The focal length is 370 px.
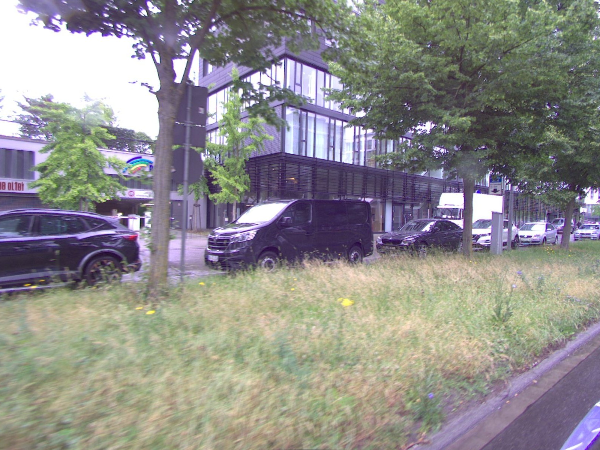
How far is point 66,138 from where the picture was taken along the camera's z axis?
2042cm

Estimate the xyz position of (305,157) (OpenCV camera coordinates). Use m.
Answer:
(0.40, -4.29, 24.45)

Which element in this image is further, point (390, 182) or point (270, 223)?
point (390, 182)

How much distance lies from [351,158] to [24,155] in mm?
21442

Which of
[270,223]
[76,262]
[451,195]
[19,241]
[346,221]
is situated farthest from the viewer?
[451,195]

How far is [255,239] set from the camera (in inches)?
336

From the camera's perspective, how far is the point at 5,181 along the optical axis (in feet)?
75.7

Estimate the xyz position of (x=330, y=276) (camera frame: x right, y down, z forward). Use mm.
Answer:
(581, 942, 7090)

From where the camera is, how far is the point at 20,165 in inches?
937

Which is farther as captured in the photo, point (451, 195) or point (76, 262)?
point (451, 195)

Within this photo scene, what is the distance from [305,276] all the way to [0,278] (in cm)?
508

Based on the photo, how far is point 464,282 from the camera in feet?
23.5

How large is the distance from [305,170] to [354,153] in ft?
18.3

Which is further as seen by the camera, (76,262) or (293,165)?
(293,165)

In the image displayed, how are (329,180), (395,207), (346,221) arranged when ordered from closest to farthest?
(346,221)
(329,180)
(395,207)

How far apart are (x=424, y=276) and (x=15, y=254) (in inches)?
281

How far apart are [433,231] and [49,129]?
20475mm

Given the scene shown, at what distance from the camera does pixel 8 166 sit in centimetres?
2345

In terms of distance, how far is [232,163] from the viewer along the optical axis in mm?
22201

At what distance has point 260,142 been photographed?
71.2 ft

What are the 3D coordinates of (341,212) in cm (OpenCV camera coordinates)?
(115, -33, 1031)

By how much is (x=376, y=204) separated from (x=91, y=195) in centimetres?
2076

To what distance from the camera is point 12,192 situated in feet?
76.5
